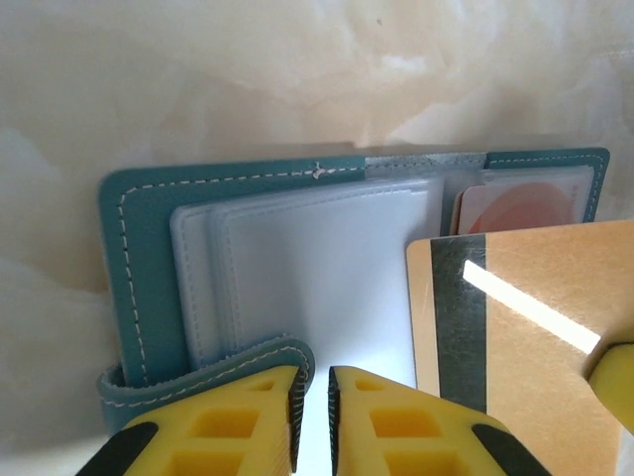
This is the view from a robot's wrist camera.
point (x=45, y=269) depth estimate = 7 cm
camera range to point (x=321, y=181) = 9 cm
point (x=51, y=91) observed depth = 6 cm
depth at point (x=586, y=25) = 12 cm
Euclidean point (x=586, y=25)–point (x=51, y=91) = 15 cm
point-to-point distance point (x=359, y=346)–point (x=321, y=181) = 4 cm
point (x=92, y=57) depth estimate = 7 cm
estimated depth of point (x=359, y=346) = 10 cm
